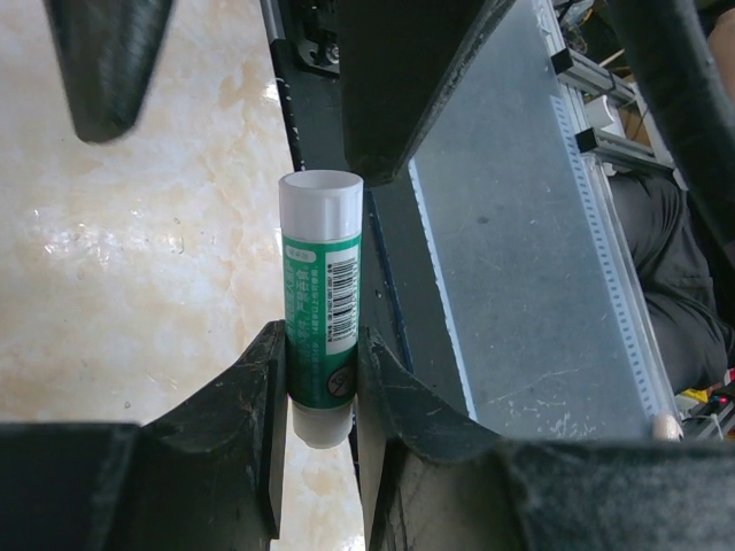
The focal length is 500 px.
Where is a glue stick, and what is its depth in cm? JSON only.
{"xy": [320, 194], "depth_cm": 10.9}
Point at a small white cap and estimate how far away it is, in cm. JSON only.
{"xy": [320, 425], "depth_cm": 13.4}
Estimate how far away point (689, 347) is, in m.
0.739
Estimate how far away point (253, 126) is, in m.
0.335
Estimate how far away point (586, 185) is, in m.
0.673
